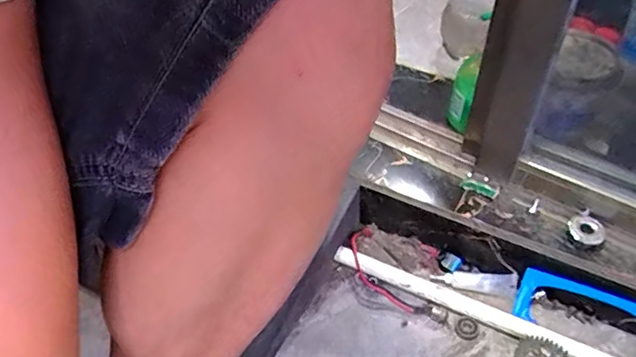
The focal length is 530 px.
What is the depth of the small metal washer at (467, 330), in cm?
59.9
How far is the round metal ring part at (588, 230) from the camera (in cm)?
58.7
